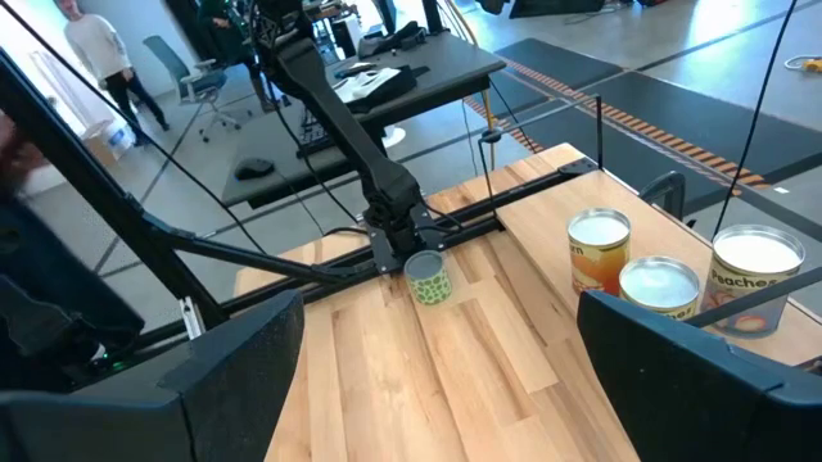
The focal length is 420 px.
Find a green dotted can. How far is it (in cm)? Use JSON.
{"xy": [427, 276], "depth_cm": 63.0}
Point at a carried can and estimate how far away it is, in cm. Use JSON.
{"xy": [658, 281], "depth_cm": 40.2}
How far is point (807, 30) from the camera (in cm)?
265.0
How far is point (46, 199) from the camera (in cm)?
444.7
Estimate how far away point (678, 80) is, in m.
2.63
